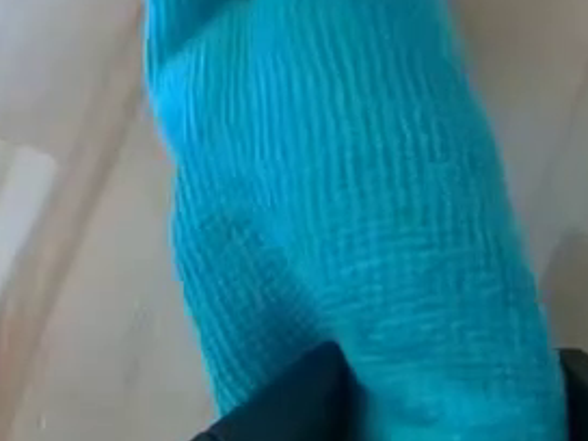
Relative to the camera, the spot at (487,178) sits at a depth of 9.3 centimetres.
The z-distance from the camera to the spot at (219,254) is 10.3 centimetres.
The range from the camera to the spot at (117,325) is 12.8 centimetres.
